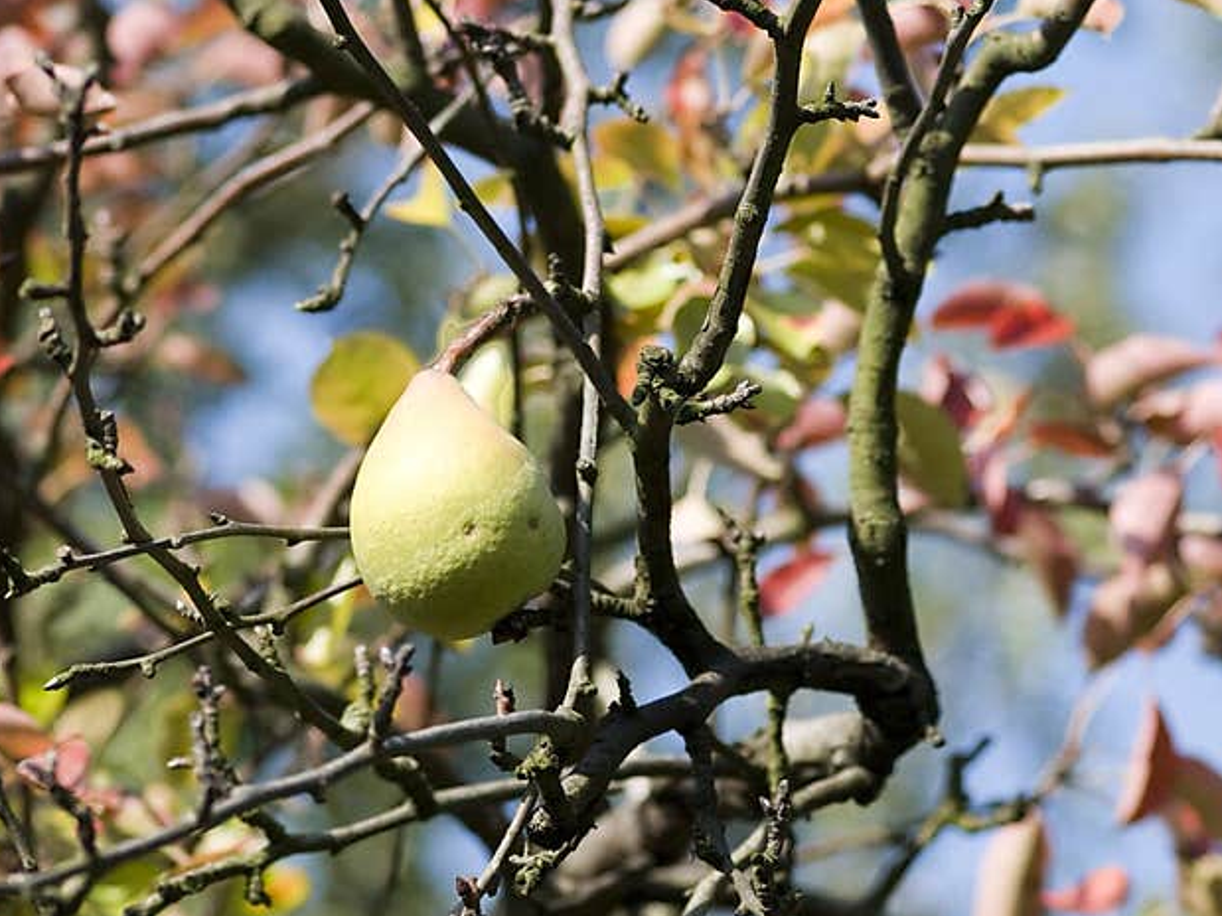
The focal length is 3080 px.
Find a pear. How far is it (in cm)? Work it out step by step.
Location: (451, 514)
Edges: (421, 372), (476, 632)
Apparent size = √((476 - 421)² + (632 - 372)²) = 266 px
Physical size ≈ 7.3 cm
Depth = focal length × physical size / apparent size = 3080 × 7.3 / 266 = 84.5 cm
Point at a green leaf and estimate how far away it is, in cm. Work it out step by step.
Location: (360, 383)
Edges: (330, 431), (393, 336)
Apparent size = √((393 - 330)² + (431 - 336)²) = 114 px
Physical size ≈ 4.4 cm
Depth = focal length × physical size / apparent size = 3080 × 4.4 / 114 = 118.9 cm
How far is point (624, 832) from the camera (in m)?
1.209
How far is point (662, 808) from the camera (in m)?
1.183
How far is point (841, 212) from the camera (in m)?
1.144
